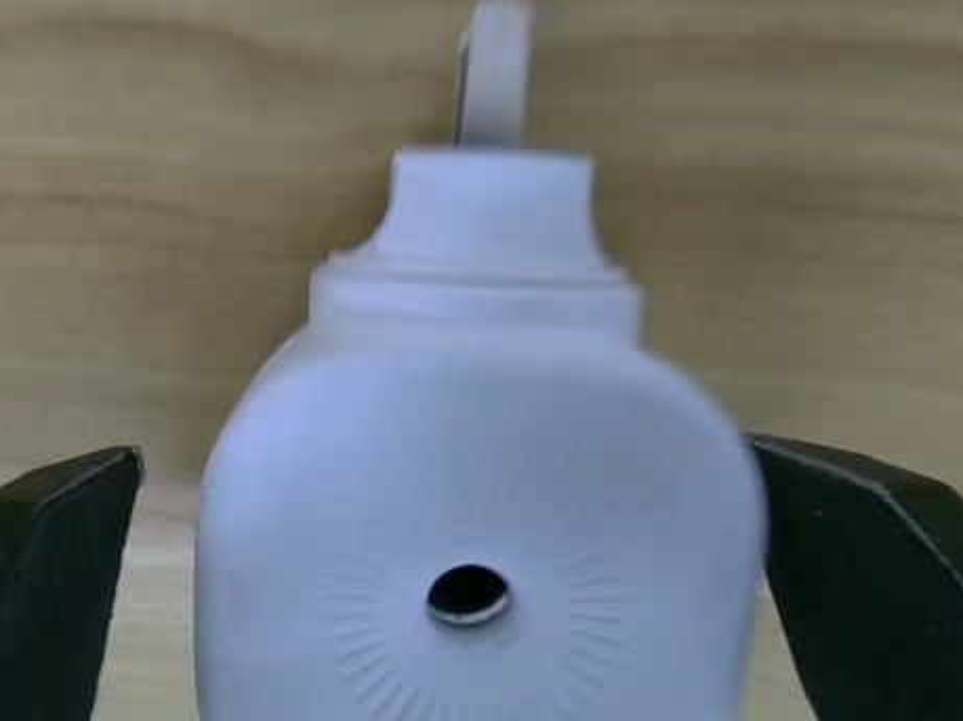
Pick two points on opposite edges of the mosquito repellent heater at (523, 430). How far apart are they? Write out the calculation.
True size ≈ 4.8 cm
Edge pixels: (231, 416), (742, 442)
Size in pixels = √((742 − 231)² + (442 − 416)²) = 512 px
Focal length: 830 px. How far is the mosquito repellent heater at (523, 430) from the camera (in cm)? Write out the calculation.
Distance from the camera = focal length × true size ÷ size in pixels = 830 × 4.8 ÷ 512 = 7.8 cm
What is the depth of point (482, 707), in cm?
8.2
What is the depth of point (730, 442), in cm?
7.8
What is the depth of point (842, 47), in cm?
9.7
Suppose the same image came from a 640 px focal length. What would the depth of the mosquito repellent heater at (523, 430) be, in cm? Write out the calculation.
Distance from the camera = focal length × true size ÷ size in pixels = 640 × 4.8 ÷ 512 = 6.0 cm
